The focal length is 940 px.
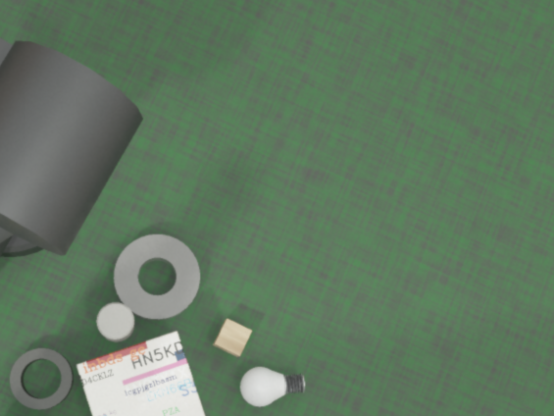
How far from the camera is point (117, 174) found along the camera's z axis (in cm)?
81.1

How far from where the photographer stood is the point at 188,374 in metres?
0.728

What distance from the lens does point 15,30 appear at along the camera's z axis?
32.38 inches

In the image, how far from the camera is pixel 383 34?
871mm

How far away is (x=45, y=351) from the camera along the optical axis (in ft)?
2.482

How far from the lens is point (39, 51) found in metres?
0.541

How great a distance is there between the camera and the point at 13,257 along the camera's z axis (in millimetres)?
786

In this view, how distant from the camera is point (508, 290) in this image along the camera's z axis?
84.1 centimetres

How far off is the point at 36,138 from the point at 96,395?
10.33 inches

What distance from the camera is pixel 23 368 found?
2.466 ft

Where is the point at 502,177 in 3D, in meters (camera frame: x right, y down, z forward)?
(0.208, -0.028, 0.861)

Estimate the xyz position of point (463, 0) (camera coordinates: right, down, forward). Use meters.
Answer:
(0.176, -0.196, 0.889)

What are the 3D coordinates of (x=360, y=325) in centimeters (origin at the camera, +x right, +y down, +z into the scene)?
(7.3, 10.3, 81.6)
